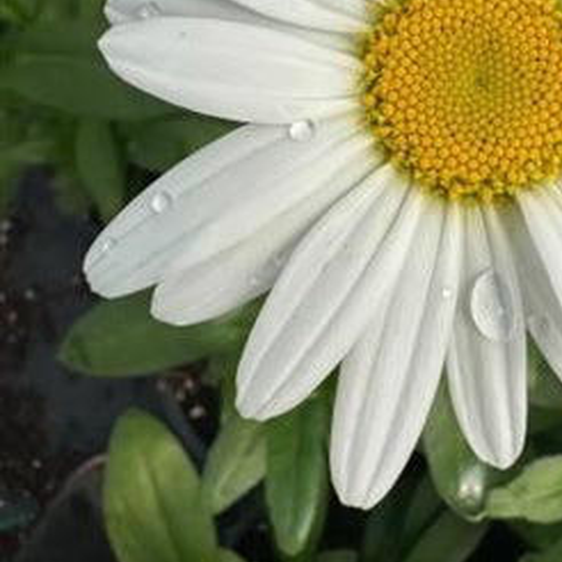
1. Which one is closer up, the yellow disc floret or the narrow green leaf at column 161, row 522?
the yellow disc floret
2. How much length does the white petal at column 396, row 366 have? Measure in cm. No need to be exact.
3 cm
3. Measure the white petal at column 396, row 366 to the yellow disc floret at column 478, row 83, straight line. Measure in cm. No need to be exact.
3 cm
